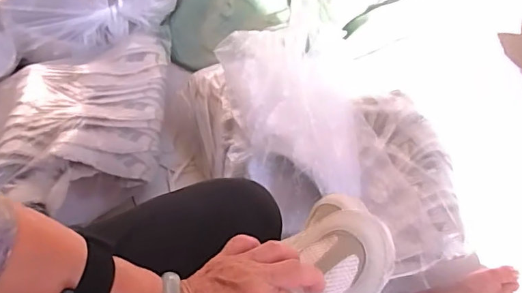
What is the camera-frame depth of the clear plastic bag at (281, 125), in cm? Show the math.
Edge pixels: (244, 31), (296, 232)
Physical span parallel to the image plane ≈ 32.8 cm
Span in the image = sqrt((296 - 244)^2 + (232 - 31)^2) = 208 px
Focal length ≈ 500 px
Depth = focal length * physical span / span in the image = 500 * 32.8 / 208 = 78.8 cm
